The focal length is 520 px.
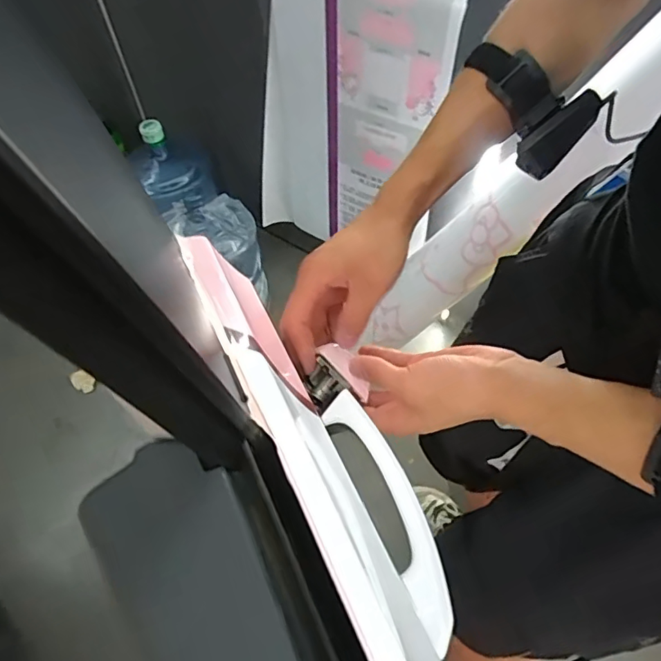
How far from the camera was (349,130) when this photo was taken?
117.6 cm

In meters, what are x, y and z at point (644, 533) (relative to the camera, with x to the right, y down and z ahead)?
(0.217, 0.141, 0.361)

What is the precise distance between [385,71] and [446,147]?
2.340 feet

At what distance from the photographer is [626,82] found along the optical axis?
2.018 ft

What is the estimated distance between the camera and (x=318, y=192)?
1.592 meters

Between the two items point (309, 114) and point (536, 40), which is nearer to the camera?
point (536, 40)

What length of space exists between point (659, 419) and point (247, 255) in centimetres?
116.8

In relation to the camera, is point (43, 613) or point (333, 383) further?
point (43, 613)

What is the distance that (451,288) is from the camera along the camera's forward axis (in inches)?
40.29

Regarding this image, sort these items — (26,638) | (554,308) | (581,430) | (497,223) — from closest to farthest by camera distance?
(581,430)
(554,308)
(497,223)
(26,638)

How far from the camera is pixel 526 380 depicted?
14.45 inches

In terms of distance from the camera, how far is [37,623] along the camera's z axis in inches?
47.01

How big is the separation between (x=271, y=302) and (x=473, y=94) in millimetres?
1146

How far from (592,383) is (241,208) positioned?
115.3cm

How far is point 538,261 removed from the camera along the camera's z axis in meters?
0.464

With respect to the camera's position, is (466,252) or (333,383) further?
(466,252)

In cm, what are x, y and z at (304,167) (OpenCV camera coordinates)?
(-7.6, -48.6, 153.2)

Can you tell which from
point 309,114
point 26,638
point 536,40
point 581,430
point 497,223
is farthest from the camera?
point 309,114

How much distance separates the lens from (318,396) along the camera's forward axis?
1.405 feet

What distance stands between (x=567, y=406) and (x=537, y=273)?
0.165 metres

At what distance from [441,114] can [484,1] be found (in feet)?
2.195

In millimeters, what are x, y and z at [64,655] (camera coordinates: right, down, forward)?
(-606, 741, 1188)

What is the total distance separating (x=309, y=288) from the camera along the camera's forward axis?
0.414 meters
